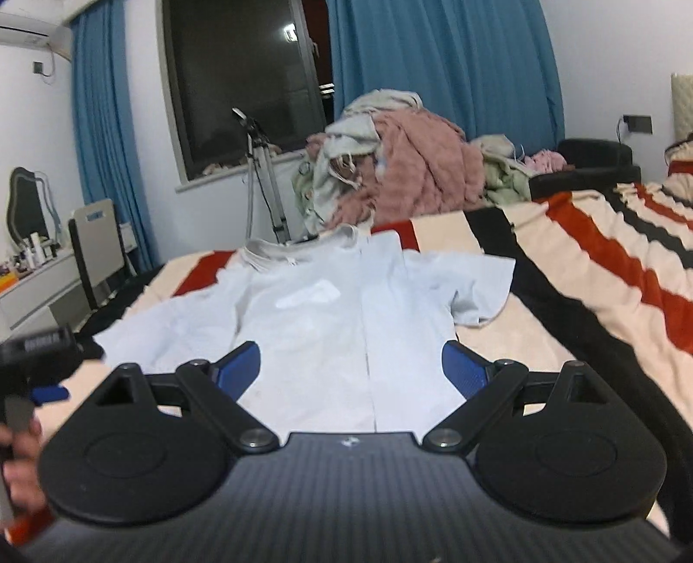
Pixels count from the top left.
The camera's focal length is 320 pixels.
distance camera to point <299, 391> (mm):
288
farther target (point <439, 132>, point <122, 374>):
point <439, 132>
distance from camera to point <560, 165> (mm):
1326
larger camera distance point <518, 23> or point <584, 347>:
point <518, 23>
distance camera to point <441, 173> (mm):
1133
